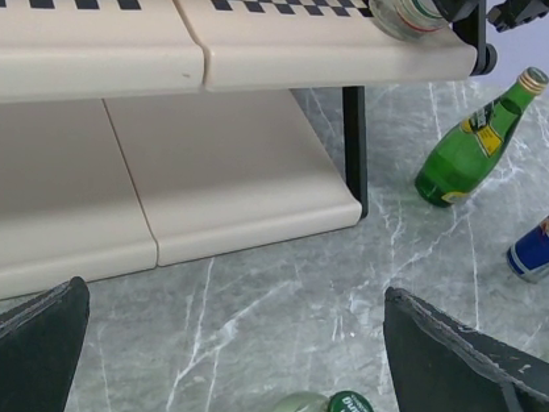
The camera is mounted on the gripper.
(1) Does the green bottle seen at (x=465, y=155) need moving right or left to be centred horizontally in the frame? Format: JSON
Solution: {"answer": "left"}
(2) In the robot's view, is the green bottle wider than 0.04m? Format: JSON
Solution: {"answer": true}
